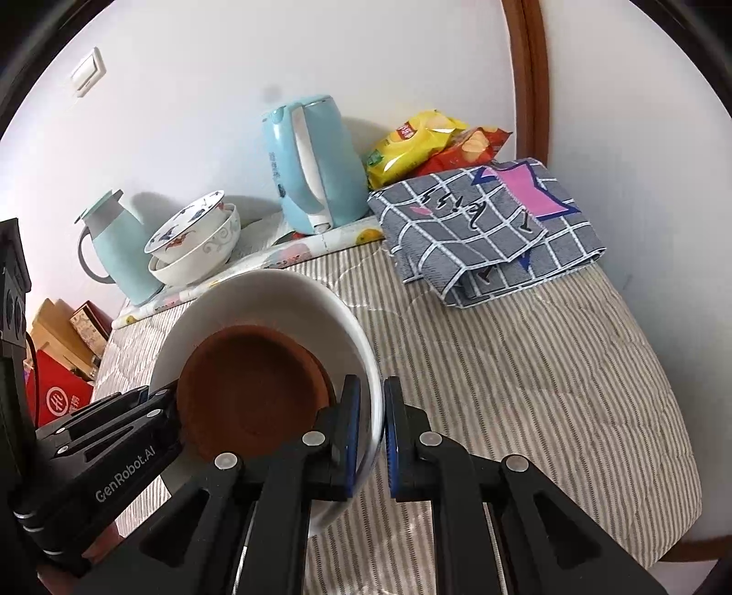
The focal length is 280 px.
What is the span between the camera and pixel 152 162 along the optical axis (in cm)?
37.1

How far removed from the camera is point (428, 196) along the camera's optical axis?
12.68 inches

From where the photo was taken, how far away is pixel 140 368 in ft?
1.124

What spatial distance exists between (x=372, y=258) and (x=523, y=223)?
19.9 centimetres

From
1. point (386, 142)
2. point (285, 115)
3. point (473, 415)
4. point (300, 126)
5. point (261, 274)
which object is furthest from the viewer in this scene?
point (386, 142)

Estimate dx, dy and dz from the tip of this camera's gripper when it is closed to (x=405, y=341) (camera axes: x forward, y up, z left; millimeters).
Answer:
(151, 7, -33)

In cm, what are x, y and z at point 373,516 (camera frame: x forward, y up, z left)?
(18.3, -16.4, -0.1)

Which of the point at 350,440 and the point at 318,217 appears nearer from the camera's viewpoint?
the point at 350,440

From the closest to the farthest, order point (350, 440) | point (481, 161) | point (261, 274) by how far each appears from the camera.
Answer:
point (350, 440)
point (261, 274)
point (481, 161)

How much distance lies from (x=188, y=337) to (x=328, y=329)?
78 millimetres

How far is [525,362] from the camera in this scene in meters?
0.236

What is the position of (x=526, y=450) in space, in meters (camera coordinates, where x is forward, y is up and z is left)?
(0.188, -0.115, -0.128)

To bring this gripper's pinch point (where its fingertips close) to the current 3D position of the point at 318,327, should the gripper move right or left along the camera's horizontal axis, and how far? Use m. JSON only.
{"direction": "left", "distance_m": 0.026}

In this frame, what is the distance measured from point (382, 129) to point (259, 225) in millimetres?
295

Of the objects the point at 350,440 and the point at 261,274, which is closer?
the point at 350,440

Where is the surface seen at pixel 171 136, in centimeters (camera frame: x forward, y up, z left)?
(35.0, 32.8, 37.4)

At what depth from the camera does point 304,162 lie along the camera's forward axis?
1.049 ft

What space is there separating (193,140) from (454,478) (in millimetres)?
590

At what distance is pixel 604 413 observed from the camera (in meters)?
0.182

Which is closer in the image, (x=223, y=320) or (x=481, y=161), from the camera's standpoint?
(x=223, y=320)

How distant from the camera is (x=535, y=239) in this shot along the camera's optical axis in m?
0.282

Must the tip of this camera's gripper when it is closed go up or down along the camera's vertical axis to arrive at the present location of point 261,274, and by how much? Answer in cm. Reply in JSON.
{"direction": "up", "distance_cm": 5.4}

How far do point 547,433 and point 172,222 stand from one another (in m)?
0.662

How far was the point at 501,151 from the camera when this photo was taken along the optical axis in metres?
0.490

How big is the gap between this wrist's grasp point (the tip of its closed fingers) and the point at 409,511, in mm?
135

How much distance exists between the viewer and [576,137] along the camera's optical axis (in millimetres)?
328

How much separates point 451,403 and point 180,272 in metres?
0.413
